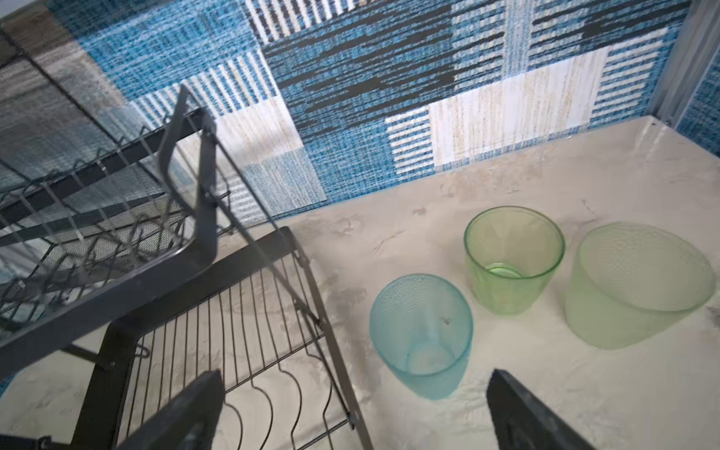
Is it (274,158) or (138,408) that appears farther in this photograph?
(274,158)

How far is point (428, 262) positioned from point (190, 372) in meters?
0.347

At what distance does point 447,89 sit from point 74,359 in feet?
2.394

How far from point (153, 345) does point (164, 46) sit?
39.4 cm

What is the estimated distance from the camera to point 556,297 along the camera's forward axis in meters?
0.313

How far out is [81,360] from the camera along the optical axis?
1.467 ft

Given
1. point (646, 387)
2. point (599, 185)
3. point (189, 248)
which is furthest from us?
point (599, 185)

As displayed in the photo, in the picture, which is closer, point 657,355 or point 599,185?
point 657,355

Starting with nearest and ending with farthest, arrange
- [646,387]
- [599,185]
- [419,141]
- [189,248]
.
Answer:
[189,248]
[646,387]
[599,185]
[419,141]

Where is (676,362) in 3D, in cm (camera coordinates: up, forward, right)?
(-11.4, 25.1, 28.0)

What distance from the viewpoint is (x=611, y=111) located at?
46.5 centimetres

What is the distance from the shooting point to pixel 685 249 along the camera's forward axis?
0.220m

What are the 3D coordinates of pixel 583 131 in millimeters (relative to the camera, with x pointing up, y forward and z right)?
(148, 486, 379)

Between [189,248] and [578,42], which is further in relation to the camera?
[578,42]

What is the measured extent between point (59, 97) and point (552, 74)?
2.349 feet

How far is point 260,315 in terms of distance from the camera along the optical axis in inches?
15.71

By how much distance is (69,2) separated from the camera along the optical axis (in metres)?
0.327

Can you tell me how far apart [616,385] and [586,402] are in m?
0.031

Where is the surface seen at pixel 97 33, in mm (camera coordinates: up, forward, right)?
(225, 349, -330)

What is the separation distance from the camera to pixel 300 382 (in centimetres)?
30.8

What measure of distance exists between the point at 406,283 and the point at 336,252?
0.690 ft

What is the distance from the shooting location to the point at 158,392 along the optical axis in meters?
0.356

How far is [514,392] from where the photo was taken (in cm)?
8.1
